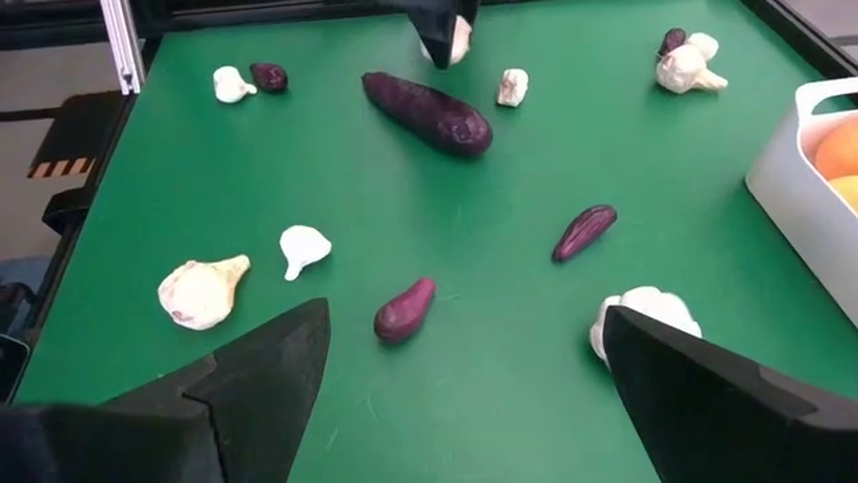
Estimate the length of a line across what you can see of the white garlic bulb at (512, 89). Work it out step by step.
Actual span ≈ 3.5 cm
Opposite edges: (509, 105), (517, 68)
Span in pixels = sqrt((517 - 509)^2 + (105 - 68)^2) = 38 px
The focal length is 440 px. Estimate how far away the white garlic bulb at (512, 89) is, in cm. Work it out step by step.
Distance from the camera = focal length * actual span / span in pixels = 440 * 3.5 / 38 = 40.5 cm
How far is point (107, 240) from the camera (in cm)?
34.4
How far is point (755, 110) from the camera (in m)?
0.42
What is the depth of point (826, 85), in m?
0.32
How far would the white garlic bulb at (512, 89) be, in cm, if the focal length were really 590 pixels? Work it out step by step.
Distance from the camera = focal length * actual span / span in pixels = 590 * 3.5 / 38 = 54.3 cm
